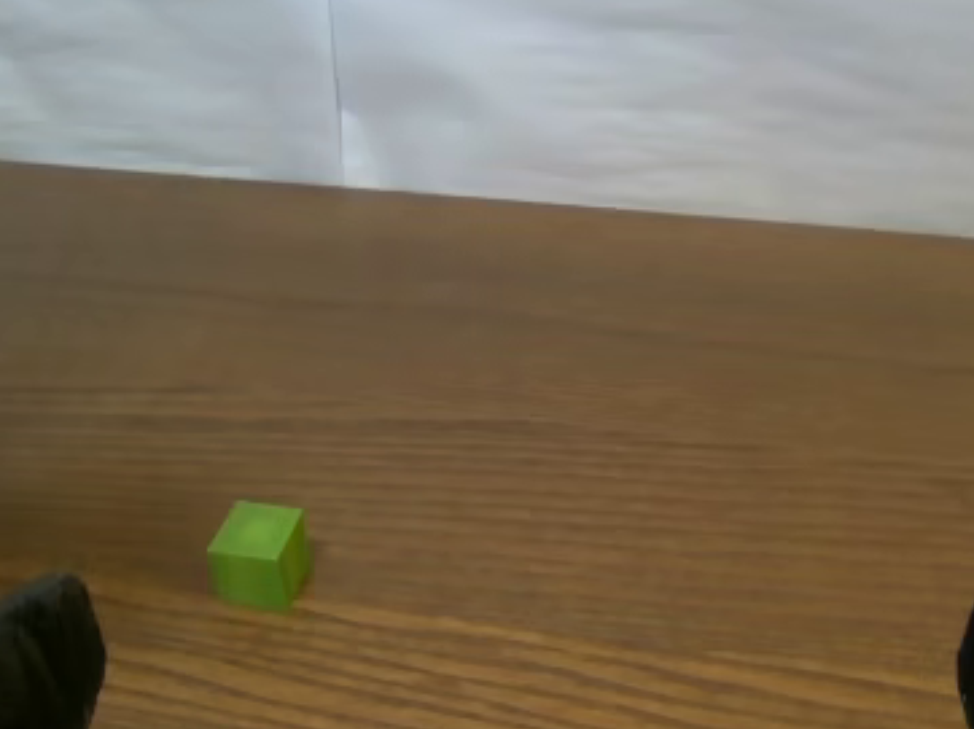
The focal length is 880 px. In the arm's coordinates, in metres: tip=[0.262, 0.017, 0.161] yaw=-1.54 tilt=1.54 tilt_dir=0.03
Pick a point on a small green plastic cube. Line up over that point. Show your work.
Small green plastic cube: at (256, 550)
Going straight down, the gripper lands: below the image
Offset right in the image ~ -0.093 m
Offset up in the image ~ 0.158 m
Image right, in the arm's axes = (cos(yaw), sin(yaw)) = (cos(-1.54), sin(-1.54)) = (0.031, -1.000)
Image up, in the arm's axes = (-sin(yaw), cos(yaw)) = (1.000, 0.031)
Move = offset right * image right + offset up * image up = -0.093 * (0.031, -1.000) + 0.158 * (1.000, 0.031) = (0.155, 0.098) m
Goal = tip + move = (0.262, 0.017) + (0.155, 0.098) = (0.417, 0.115) m
Length of the move = sqrt(0.155**2 + 0.098**2) = 0.183 m
Lined up already (within 0.02 m)? 0.183 >= 0.02, so no
